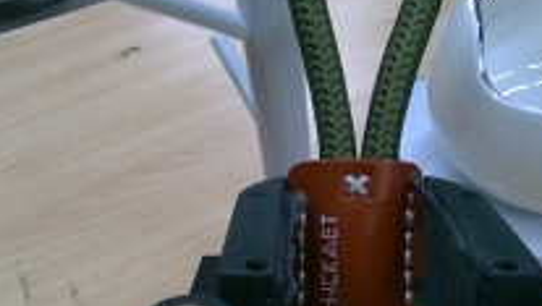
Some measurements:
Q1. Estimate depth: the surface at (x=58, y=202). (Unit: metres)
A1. 0.330 metres

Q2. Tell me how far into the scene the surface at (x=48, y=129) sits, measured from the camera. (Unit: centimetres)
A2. 38.6 centimetres

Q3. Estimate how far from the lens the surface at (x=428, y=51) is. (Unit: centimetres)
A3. 42.0 centimetres

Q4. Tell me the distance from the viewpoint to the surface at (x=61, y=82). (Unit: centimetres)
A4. 43.0 centimetres

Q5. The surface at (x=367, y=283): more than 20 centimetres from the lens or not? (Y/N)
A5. N

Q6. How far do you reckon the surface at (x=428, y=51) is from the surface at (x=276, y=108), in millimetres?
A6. 260 millimetres

